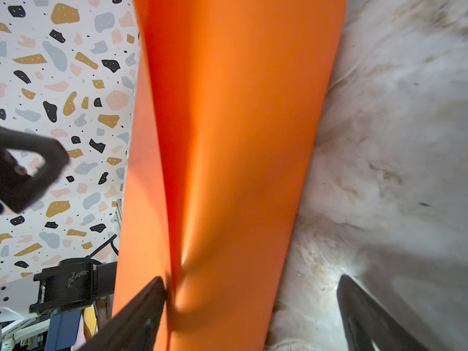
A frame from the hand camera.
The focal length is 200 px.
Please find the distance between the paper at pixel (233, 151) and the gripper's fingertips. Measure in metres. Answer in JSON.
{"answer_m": 0.061}
